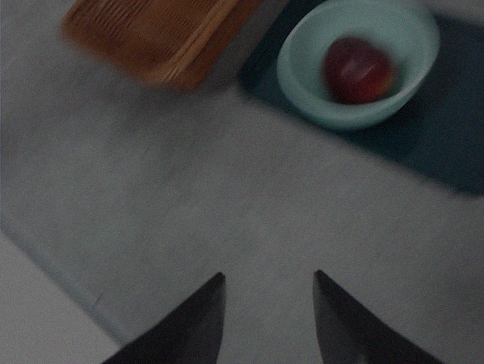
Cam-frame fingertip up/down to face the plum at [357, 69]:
Up.
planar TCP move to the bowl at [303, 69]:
1.2 inches to the right, 2.2 inches up.
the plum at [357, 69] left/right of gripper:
Right.
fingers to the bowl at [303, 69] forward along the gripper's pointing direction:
9.7 inches.
